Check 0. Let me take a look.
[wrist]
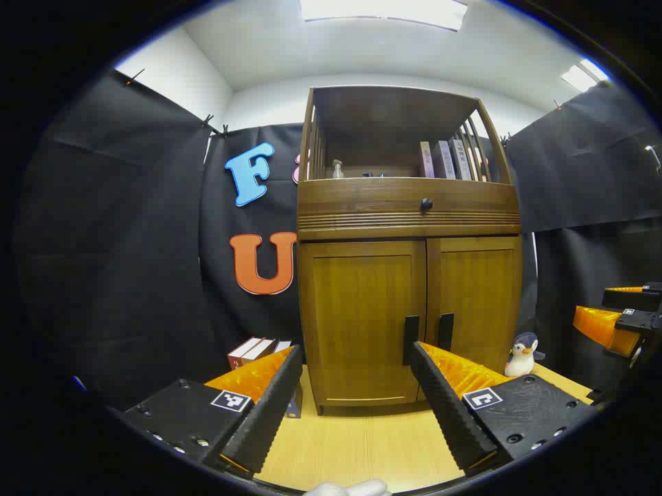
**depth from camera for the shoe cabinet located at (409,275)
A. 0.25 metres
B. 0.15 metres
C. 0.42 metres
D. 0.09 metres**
C.

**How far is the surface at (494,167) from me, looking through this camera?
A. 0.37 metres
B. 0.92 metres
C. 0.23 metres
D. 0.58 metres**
B.

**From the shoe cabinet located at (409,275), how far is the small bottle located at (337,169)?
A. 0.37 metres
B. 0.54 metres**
B.

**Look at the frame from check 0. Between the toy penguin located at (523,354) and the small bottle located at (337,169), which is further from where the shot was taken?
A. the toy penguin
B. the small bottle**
B.

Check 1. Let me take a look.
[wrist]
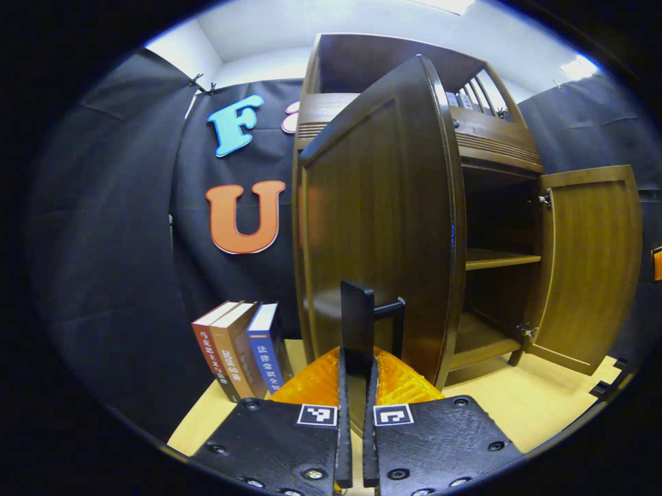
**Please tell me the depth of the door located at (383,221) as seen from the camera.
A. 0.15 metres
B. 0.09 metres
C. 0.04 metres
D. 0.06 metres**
A.

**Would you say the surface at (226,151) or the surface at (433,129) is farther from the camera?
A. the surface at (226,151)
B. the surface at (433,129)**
A.

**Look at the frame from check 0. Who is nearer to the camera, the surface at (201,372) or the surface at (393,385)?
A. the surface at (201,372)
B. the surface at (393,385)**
B.

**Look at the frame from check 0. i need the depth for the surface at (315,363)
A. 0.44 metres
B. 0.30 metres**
A.

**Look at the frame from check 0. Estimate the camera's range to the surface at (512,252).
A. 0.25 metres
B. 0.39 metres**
B.

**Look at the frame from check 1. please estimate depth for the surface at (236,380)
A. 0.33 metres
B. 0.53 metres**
A.

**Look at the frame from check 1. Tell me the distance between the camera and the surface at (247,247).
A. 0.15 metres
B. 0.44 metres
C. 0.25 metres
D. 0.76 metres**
D.

